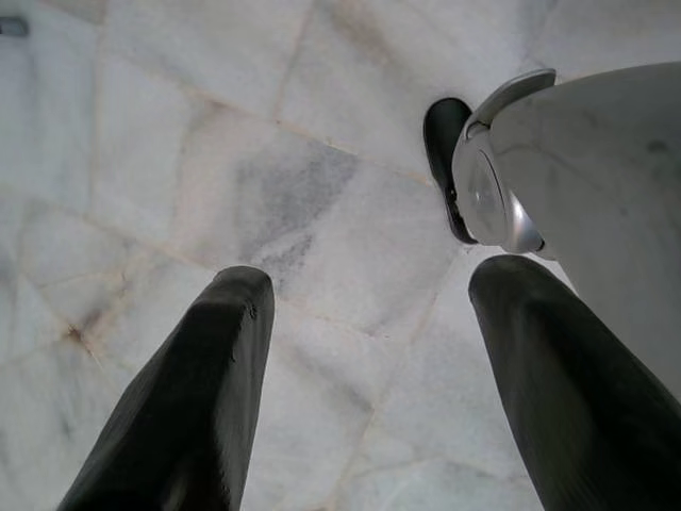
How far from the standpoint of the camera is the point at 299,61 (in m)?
0.571

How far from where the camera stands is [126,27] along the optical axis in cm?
59.4

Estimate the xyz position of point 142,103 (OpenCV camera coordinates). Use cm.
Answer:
(-29.0, -21.9, 61.9)

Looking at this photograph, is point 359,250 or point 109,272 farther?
point 109,272

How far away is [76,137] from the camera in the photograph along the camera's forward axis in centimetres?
65.0

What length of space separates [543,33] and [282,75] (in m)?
0.332

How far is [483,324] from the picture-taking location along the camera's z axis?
0.323 feet

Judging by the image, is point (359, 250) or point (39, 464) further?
point (39, 464)

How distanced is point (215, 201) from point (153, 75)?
0.194 metres

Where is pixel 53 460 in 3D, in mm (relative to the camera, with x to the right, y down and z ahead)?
(-574, 405, 852)

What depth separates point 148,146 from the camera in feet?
2.081

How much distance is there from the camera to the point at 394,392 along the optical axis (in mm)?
679

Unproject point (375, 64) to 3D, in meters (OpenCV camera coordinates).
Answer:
(0.041, -0.249, 0.559)

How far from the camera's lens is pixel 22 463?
0.869 m

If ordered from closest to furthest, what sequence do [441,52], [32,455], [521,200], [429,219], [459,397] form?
[521,200], [441,52], [429,219], [459,397], [32,455]

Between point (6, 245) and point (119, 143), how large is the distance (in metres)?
0.290

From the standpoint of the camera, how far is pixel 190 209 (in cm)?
65.1

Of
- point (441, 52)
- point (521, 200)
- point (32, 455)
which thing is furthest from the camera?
point (32, 455)

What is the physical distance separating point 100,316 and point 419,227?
0.554 m

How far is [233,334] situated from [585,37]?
2.007 ft

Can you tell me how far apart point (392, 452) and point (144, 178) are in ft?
1.924

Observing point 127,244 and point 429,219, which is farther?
point 127,244

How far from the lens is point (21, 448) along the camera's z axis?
856 mm
